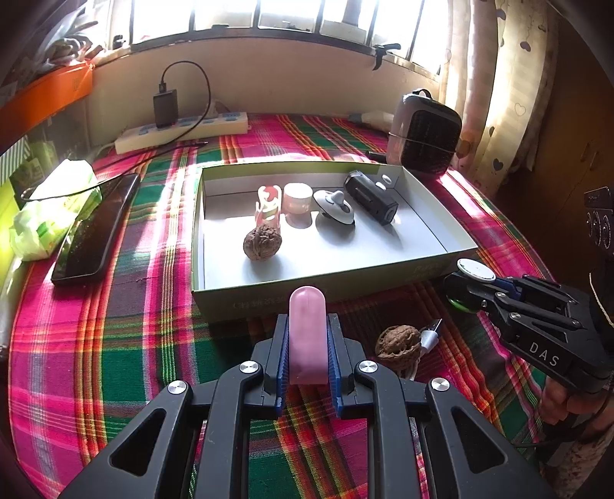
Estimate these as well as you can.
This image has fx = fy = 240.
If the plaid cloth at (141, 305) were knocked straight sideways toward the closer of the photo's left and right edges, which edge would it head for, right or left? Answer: Left.
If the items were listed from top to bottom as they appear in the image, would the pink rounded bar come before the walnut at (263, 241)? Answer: No.
